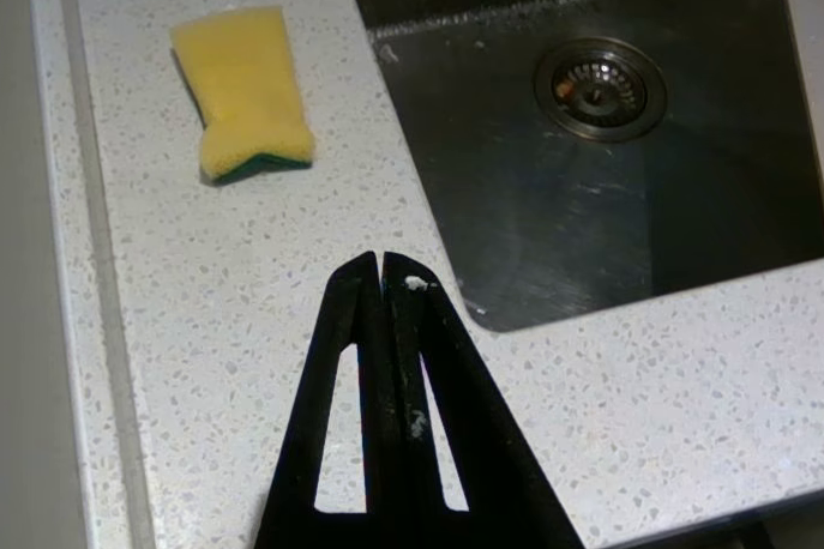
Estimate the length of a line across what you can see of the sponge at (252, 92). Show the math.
Physical size ≈ 4.9 cm
Endpoints: (198, 105), (295, 82)
Size in the image = √((295 − 198)² + (105 − 82)²) = 100 px
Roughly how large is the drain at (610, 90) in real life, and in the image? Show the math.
Physical size ≈ 11.8 cm
Endpoints: (535, 82), (666, 97)
Size in the image = √((666 − 535)² + (97 − 82)²) = 132 px
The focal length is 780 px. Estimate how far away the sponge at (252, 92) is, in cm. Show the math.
Distance = focal length × physical size ÷ size in the image = 780 × 4.9 ÷ 100 = 38.2 cm
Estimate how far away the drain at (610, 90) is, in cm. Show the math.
Distance = focal length × physical size ÷ size in the image = 780 × 11.8 ÷ 132 = 69.7 cm
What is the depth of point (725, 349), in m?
0.346
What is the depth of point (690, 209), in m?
0.638
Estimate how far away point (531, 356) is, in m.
0.343
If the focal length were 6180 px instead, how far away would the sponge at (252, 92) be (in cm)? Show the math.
Distance = focal length × physical size ÷ size in the image = 6180 × 4.9 ÷ 100 = 302.8 cm
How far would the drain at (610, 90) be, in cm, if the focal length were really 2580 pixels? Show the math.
Distance = focal length × physical size ÷ size in the image = 2580 × 11.8 ÷ 132 = 230.6 cm
